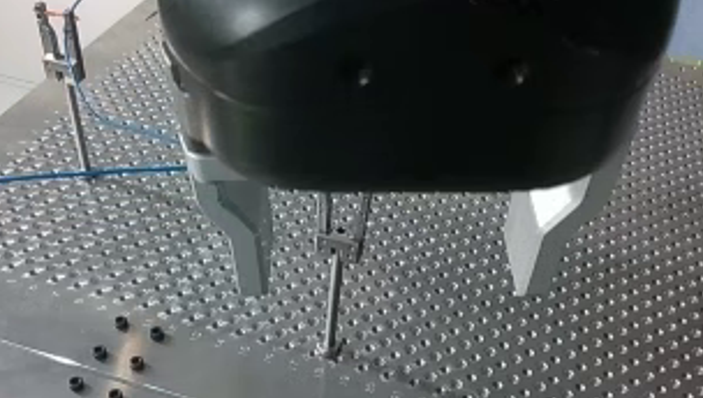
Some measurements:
i need the depth for the spot at pixel (33, 269)
A. 29.0cm B. 14.7cm C. 113.3cm D. 57.3cm
=> D
i need the depth for the spot at pixel (158, 313)
A. 54.9cm B. 27.8cm
=> A
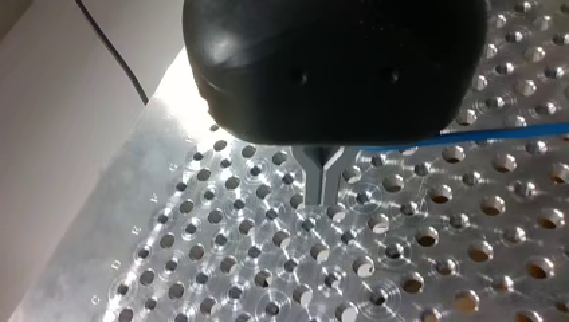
i need the depth for the spot at pixel (553, 286)
A. 8.5cm B. 14.8cm
=> B
i need the depth for the spot at pixel (545, 183)
A. 16.4cm B. 7.5cm
=> A
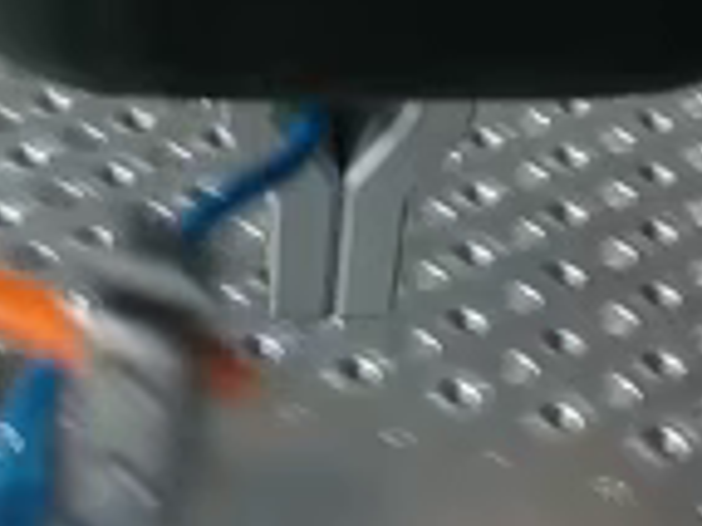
i need the depth for the spot at pixel (346, 351)
A. 15.5cm B. 30.2cm C. 58.8cm
=> B
i need the depth for the spot at pixel (56, 115)
A. 56.1cm B. 33.8cm
=> B
